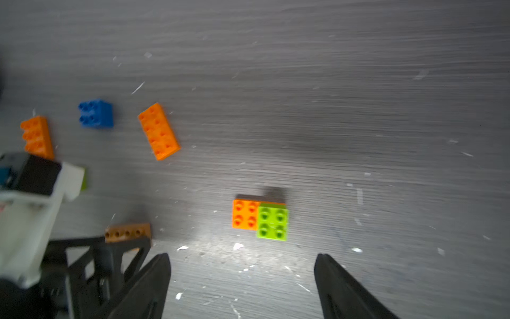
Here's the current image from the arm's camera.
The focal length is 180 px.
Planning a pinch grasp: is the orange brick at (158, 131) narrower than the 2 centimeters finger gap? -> nope
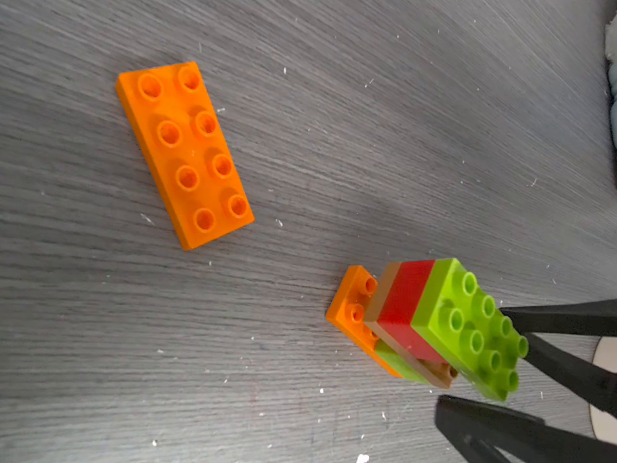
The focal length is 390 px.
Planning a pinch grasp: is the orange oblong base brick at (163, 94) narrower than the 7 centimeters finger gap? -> yep
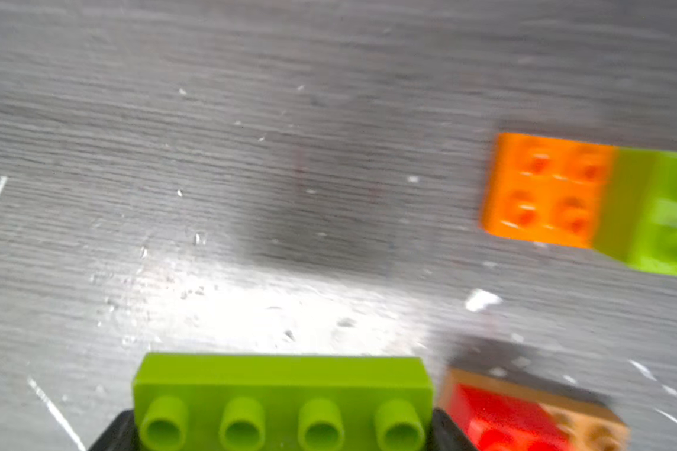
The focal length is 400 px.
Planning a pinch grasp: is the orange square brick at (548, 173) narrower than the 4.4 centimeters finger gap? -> yep
